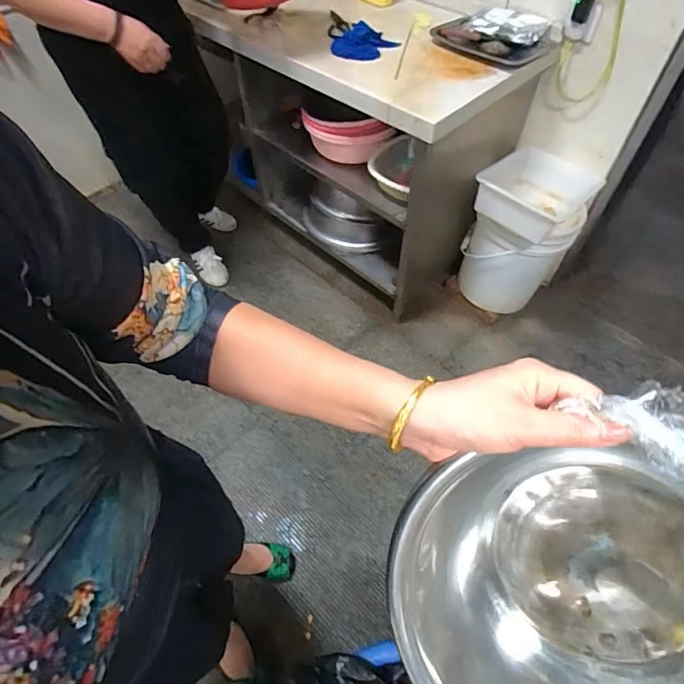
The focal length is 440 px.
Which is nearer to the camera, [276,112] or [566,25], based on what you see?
[566,25]

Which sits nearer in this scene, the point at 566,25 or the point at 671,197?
the point at 566,25

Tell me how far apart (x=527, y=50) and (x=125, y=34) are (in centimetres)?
100.4

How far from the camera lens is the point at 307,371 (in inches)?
12.85

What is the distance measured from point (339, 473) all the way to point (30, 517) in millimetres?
1234

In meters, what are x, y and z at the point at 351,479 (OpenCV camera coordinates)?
(0.029, 0.427, 1.366)

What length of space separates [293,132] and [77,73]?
2.286 feet

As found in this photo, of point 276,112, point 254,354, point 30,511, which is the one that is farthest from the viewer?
point 276,112

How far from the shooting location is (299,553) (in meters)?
1.251

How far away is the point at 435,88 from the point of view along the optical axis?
1127 mm

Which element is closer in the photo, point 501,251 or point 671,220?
point 501,251

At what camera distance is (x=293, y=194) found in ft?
5.810

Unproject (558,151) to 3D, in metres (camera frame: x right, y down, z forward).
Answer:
(0.713, -0.627, 1.453)

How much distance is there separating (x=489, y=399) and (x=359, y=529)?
1133mm

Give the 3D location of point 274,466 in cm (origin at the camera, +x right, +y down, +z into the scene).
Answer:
(-21.3, 39.2, 139.1)

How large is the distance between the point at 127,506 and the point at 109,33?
1112 mm

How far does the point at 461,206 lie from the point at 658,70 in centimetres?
60.7

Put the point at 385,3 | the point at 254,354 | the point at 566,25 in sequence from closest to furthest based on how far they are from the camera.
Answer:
the point at 254,354
the point at 566,25
the point at 385,3

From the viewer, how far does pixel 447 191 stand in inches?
59.62

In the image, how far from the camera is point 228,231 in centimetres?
204.9

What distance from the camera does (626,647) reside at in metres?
0.356

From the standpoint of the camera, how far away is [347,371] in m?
0.316

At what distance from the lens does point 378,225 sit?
63.02 inches
